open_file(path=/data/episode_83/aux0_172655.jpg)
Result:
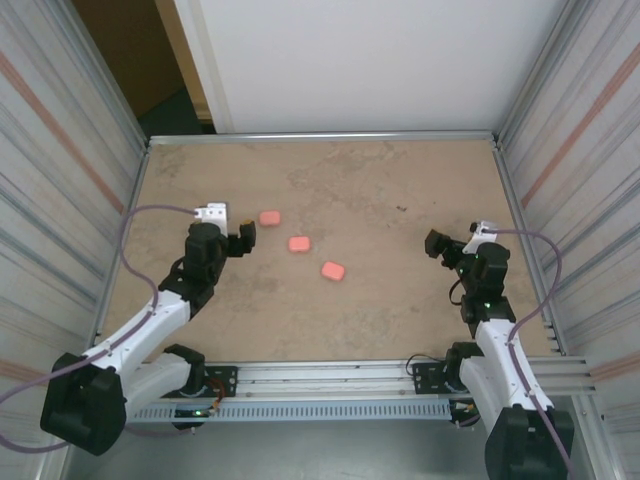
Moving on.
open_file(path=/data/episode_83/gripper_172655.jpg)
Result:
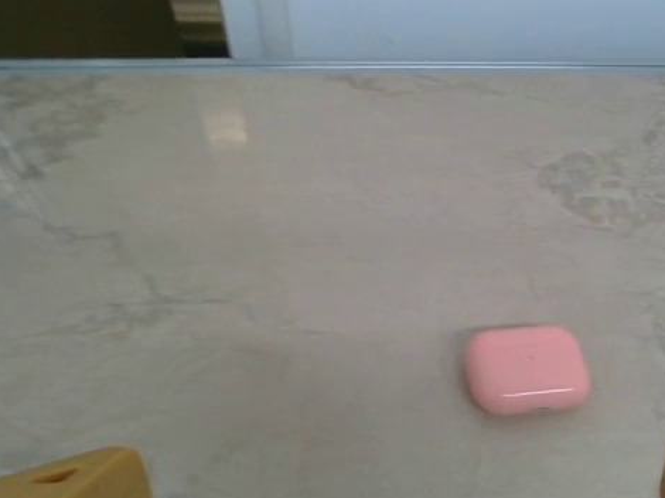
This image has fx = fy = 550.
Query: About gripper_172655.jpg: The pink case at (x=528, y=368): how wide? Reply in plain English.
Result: I'd put it at 4.3 cm.
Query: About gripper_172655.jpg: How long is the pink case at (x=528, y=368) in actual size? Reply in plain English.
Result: About 6.1 cm.
